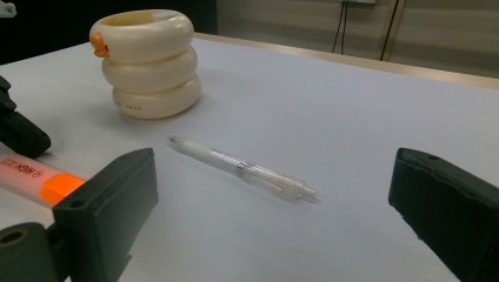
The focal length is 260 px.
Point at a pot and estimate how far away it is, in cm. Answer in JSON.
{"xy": [148, 64], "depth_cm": 24.5}
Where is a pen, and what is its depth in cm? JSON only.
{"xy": [241, 168], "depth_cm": 20.9}
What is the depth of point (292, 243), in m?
0.161
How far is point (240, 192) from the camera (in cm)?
19.7
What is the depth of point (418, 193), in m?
0.081
